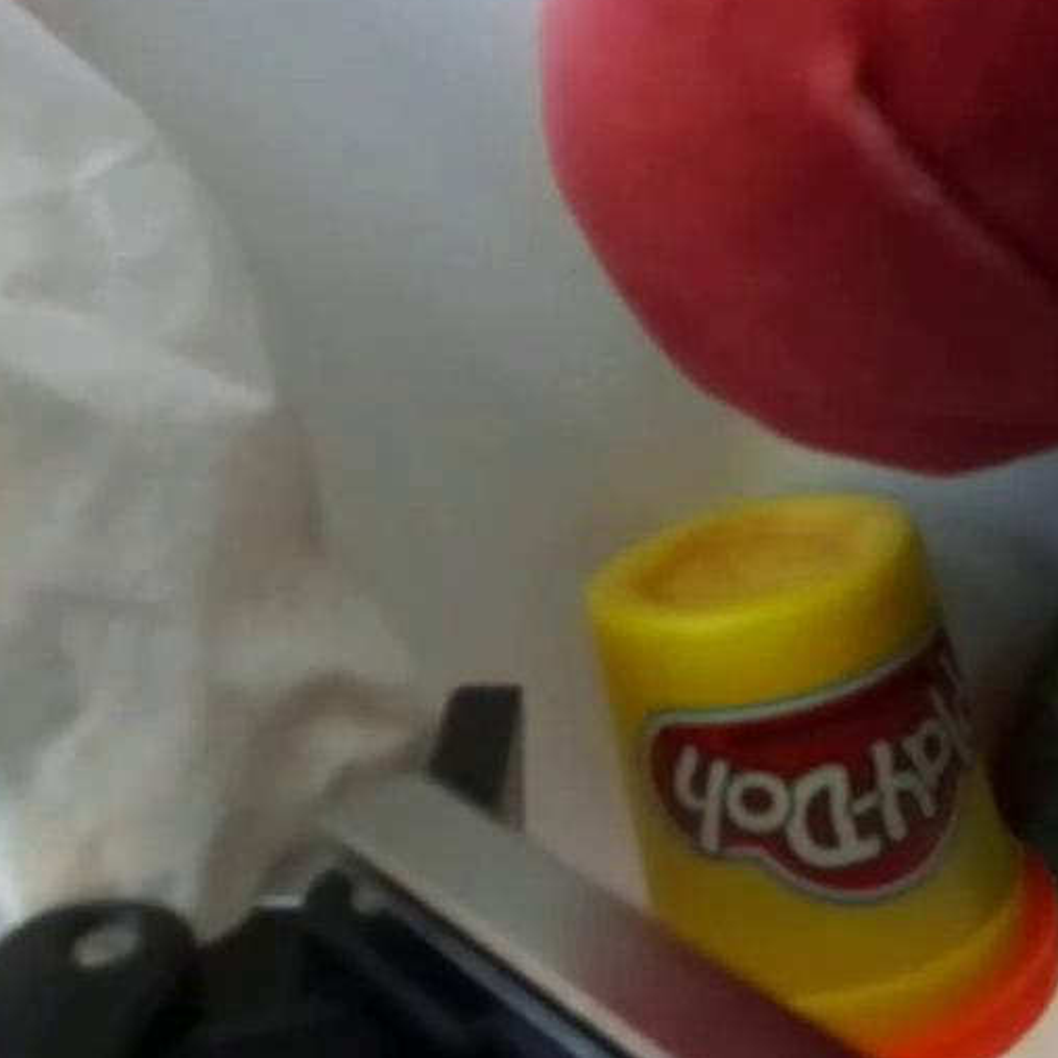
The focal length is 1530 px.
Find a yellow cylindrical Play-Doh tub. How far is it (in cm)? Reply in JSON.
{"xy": [794, 750], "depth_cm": 15.5}
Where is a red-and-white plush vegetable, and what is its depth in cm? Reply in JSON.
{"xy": [1038, 82], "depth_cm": 10.1}
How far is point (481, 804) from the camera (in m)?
0.129
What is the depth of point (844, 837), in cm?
15.8
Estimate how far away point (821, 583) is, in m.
0.156
